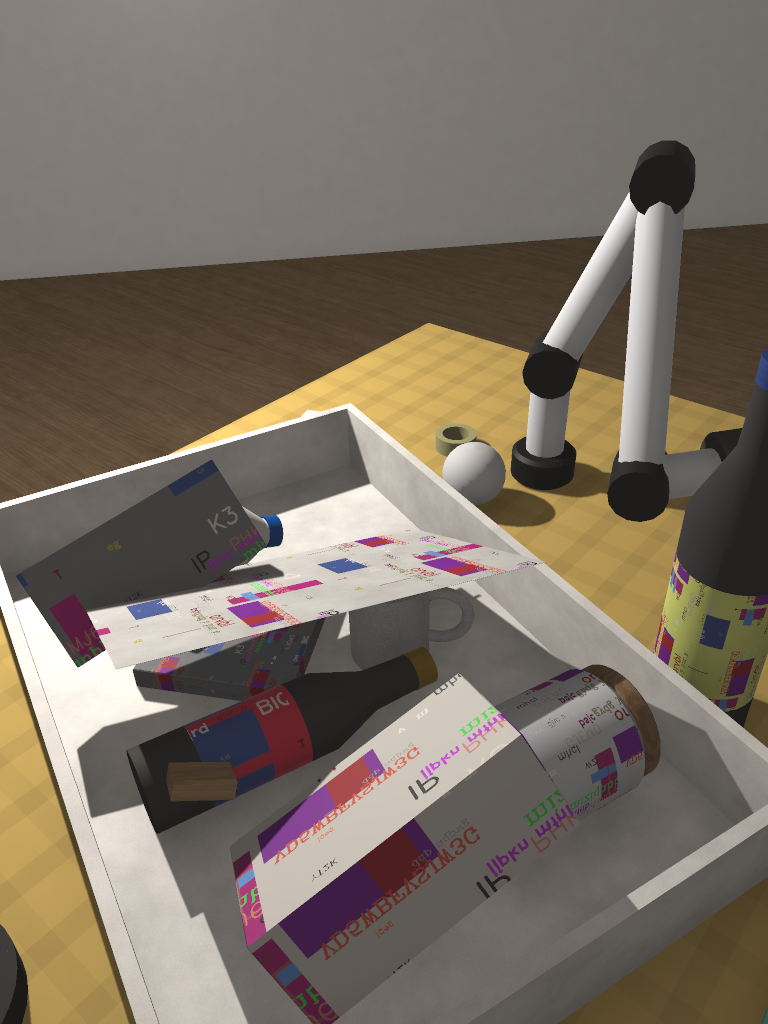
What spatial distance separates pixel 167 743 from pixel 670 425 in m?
0.73

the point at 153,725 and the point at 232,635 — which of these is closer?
the point at 232,635

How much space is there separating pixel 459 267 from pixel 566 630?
10.476 feet

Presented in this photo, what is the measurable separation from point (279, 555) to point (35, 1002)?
0.43 m

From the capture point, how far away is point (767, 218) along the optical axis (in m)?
4.08

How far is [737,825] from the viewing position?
502mm

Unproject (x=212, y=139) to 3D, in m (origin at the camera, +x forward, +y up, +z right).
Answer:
(3.475, 1.519, -0.700)

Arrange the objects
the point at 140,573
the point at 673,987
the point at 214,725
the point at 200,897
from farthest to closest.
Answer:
the point at 140,573 > the point at 214,725 > the point at 200,897 > the point at 673,987

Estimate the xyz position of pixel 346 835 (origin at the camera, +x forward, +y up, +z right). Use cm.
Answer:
(43.3, -16.5, -1.9)

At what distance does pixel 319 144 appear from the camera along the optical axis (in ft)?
11.66

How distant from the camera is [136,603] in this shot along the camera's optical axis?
63.7 centimetres

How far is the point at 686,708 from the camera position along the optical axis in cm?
59.1

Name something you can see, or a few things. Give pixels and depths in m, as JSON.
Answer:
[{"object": "bottle", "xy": [273, 731], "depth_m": 0.590}, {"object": "box", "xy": [143, 556], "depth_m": 0.653}]

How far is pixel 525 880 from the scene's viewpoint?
1.815ft

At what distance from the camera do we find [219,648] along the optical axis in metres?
0.71

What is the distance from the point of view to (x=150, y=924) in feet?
1.75

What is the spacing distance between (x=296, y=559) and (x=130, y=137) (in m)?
3.25

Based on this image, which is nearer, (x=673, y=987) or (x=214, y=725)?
(x=673, y=987)
